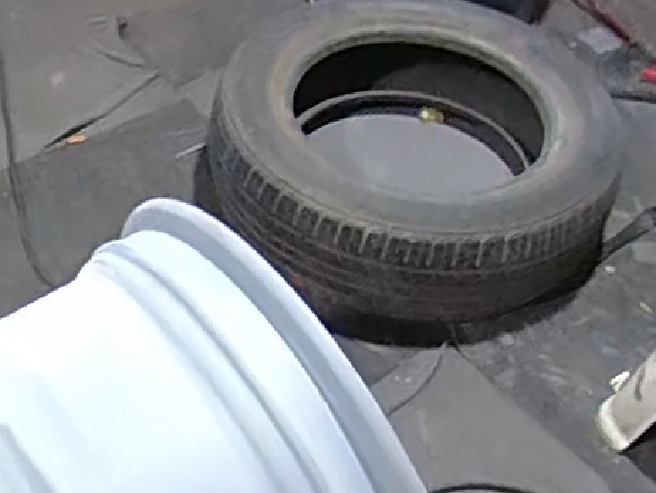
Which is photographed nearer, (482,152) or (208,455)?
(208,455)

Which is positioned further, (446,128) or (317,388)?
(446,128)

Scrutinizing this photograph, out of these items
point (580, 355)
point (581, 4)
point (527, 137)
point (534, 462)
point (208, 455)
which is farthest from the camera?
point (581, 4)

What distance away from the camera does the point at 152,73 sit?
1.37m

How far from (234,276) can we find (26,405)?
139mm

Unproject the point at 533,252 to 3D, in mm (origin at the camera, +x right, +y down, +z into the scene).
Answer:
(234, 8, 975)

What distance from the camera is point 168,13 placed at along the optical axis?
1.50 metres

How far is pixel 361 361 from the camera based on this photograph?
39.25 inches

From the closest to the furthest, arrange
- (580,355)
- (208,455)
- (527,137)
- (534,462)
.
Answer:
(208,455)
(534,462)
(580,355)
(527,137)

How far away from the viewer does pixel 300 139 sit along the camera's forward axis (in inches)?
41.41

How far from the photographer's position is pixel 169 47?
1.42 metres

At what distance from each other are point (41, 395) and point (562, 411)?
69.0 cm

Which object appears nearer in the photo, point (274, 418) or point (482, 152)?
point (274, 418)

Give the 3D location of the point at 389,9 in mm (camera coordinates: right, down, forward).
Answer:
(90, -346, 1285)

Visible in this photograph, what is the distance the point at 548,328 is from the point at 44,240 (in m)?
0.65

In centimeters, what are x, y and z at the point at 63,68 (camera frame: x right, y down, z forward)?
(-41.0, -27.2, 132.5)

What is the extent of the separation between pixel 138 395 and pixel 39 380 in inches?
2.33

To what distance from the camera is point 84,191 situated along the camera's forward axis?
113.4cm

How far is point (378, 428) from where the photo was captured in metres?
0.45

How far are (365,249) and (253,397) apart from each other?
0.51m

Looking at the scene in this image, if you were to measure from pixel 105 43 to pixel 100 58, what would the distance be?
0.122 ft

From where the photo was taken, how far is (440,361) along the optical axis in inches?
40.01

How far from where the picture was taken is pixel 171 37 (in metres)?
1.44
